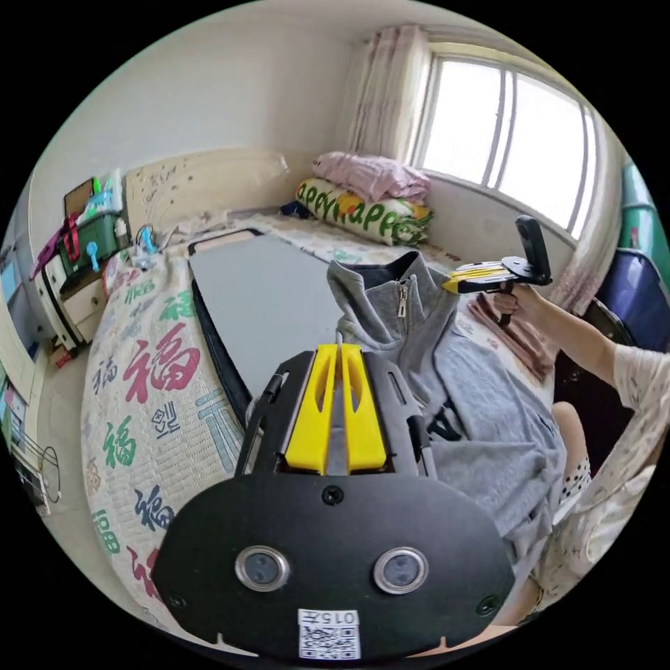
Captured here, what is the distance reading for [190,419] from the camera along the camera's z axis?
1.355 feet

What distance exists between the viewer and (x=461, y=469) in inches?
14.71

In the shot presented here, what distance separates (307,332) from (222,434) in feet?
1.34

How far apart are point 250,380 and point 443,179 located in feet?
8.44

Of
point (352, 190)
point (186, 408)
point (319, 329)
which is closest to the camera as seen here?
point (186, 408)

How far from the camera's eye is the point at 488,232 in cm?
149.9

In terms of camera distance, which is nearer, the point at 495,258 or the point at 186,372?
the point at 186,372

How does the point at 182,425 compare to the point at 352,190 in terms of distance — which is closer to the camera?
the point at 182,425

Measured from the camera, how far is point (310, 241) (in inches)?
57.17

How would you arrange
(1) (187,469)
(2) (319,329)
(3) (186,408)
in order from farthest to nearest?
(2) (319,329) > (3) (186,408) > (1) (187,469)

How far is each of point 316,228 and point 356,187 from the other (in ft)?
1.94

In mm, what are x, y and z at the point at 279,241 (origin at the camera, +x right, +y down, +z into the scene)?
(-429, -751, 1324)

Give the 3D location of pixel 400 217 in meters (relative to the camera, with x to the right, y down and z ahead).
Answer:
(0.594, -1.153, 1.547)

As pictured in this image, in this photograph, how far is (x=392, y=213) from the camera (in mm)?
1483

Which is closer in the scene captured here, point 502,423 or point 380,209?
point 502,423

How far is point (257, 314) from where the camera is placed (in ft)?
2.32

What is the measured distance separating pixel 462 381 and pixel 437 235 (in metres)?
2.12

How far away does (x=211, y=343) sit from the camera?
59.3cm

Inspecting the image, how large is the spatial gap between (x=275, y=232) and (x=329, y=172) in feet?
3.43

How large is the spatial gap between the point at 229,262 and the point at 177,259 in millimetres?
527

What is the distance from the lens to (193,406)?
441 mm

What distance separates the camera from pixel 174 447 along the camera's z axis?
13.80 inches

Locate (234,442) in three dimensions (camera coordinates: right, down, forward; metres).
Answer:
(-0.247, 0.242, 0.399)
